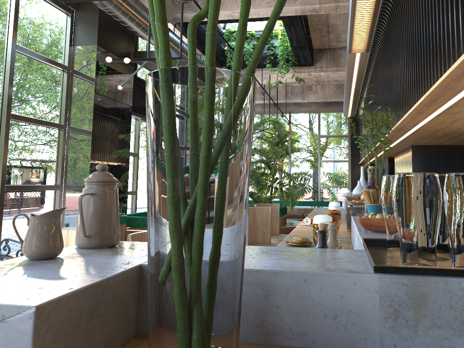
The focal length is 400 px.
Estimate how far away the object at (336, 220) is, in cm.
234.1
